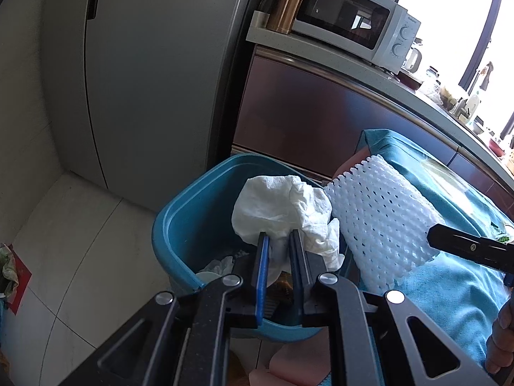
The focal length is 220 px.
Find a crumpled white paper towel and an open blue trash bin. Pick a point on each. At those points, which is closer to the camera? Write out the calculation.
Crumpled white paper towel: pixel (282, 208), depth ≈ 12.7 cm
Open blue trash bin: pixel (189, 233), depth ≈ 24.6 cm
Comparison: 12.7 < 24.6
Closer: crumpled white paper towel
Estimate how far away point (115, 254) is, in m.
0.672
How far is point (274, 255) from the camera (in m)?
0.119
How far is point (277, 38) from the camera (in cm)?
44.9
